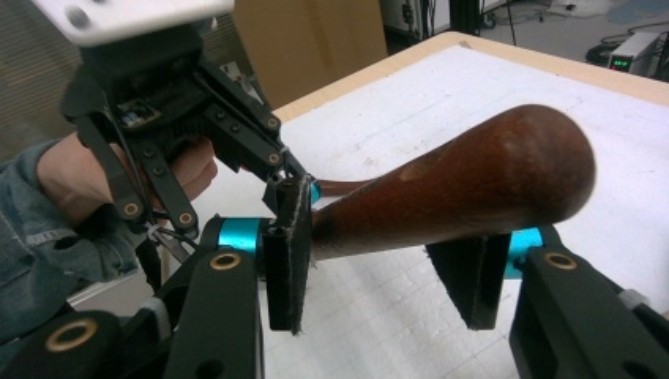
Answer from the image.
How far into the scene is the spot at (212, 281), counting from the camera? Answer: Around 6.2 cm.
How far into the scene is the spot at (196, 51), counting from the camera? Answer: Around 16.0 cm.
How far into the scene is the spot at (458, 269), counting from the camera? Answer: Around 8.4 cm.
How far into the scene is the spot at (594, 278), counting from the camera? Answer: Around 6.3 cm.
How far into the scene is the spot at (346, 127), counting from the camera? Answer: Around 46.2 cm.
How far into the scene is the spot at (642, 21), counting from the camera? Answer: Around 171.2 cm.
